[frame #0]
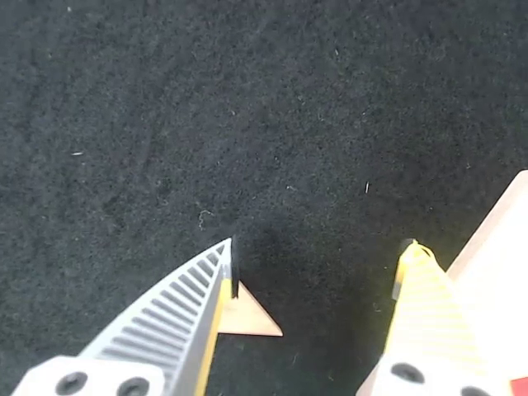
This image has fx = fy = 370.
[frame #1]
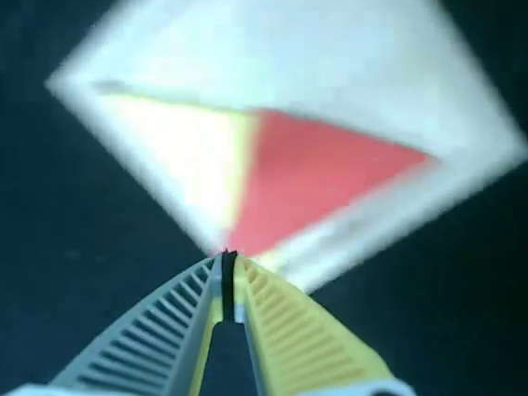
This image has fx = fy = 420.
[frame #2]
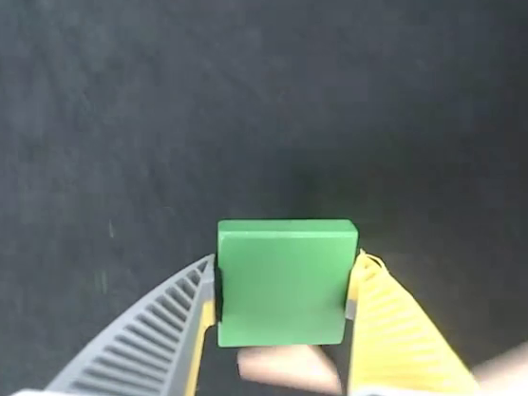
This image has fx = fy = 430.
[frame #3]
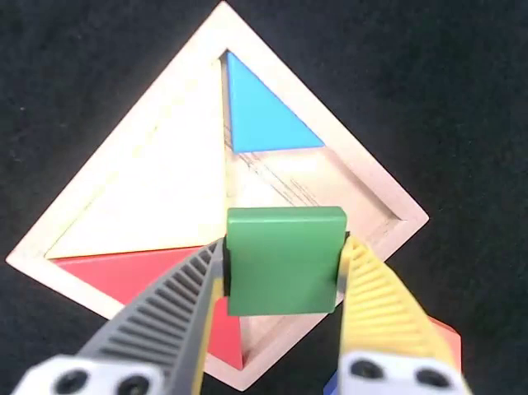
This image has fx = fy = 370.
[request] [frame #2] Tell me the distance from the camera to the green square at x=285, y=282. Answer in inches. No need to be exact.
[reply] approx. 5 inches
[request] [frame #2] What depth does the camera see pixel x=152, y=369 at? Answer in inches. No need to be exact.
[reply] approx. 3 inches
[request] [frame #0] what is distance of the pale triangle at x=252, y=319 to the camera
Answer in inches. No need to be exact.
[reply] approx. 6 inches
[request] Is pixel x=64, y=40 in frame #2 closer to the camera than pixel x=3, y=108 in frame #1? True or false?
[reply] true
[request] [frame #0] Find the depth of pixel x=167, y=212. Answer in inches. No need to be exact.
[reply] approx. 6 inches
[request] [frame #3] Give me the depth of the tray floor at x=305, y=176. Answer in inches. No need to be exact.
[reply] approx. 6 inches
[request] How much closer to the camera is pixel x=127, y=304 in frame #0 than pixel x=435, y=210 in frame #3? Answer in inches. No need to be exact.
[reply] 1 inch
